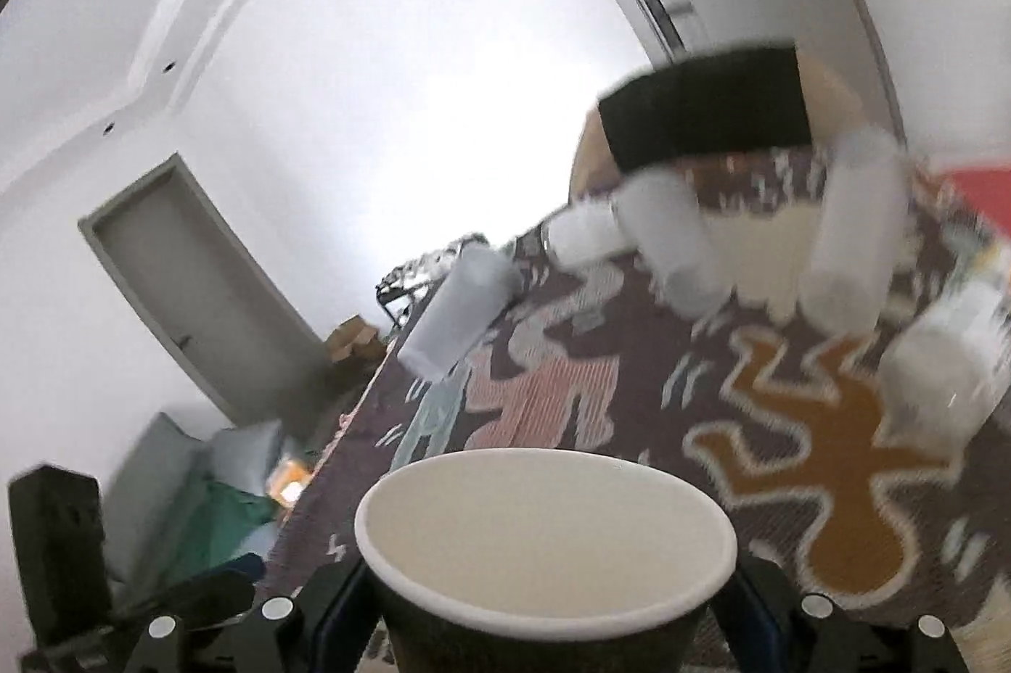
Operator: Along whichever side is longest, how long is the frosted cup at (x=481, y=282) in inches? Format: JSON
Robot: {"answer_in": 6.5}
